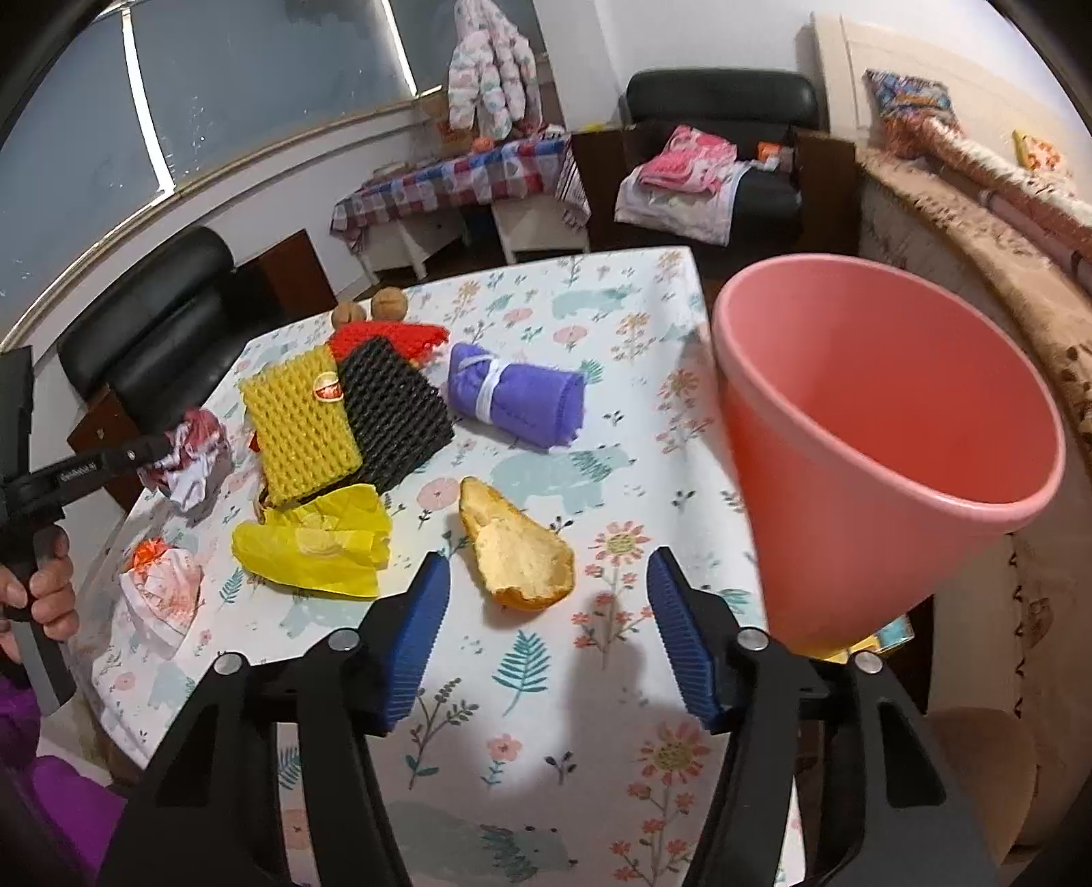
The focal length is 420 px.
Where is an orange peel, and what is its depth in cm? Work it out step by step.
Pixel: (519, 546)
Endpoints: (481, 583), (530, 517)
Size in pixels = sqrt((530 - 481)**2 + (583 - 517)**2) = 82 px
Physical size ~ 3.3 cm
Distance = focal length * physical size / size in pixels = 420 * 3.3 / 82 = 16.9 cm
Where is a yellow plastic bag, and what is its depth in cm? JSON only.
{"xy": [314, 546], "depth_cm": 16.1}
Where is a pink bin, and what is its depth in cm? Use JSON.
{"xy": [888, 424], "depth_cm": 25.7}
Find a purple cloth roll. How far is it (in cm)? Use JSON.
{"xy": [519, 396], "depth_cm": 20.4}
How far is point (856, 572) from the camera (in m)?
0.146
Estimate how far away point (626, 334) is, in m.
0.266
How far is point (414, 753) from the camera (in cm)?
11.5
